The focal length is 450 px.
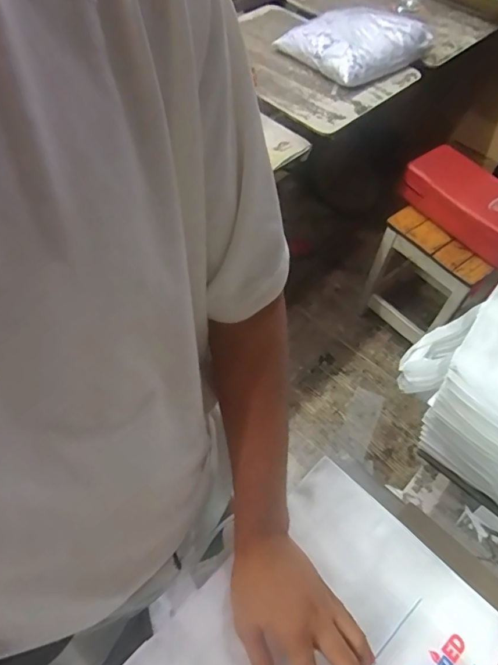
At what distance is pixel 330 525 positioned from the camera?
474 millimetres

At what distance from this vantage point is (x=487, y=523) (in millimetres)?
612

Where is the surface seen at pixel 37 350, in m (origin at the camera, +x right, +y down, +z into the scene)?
(-0.103, 0.009, 0.221)

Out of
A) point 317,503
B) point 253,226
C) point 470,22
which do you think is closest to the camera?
point 253,226

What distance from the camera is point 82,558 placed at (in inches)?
11.88

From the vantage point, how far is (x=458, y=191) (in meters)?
1.28

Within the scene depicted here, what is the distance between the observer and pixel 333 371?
5.095ft

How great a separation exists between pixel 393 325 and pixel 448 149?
22.72 inches

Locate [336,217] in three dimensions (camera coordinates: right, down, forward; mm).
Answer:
(370, -488, 1917)

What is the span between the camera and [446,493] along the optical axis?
639 mm

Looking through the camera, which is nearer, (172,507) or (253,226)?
(253,226)

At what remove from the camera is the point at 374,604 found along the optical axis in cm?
43.4

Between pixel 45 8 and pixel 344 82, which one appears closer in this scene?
pixel 45 8

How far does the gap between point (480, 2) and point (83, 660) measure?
5.941ft

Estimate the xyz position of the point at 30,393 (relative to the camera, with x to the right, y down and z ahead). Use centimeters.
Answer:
(-10.9, 3.1, 22.7)

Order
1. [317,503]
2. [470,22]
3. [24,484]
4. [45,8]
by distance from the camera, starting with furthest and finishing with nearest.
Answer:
1. [470,22]
2. [317,503]
3. [24,484]
4. [45,8]

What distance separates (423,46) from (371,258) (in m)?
0.77

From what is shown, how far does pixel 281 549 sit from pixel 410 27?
4.167ft

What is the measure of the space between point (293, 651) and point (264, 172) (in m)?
0.38

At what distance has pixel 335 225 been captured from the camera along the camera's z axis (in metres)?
1.91

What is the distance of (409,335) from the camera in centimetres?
153.4

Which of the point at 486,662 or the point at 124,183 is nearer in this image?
the point at 124,183

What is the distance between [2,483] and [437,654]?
0.41 m
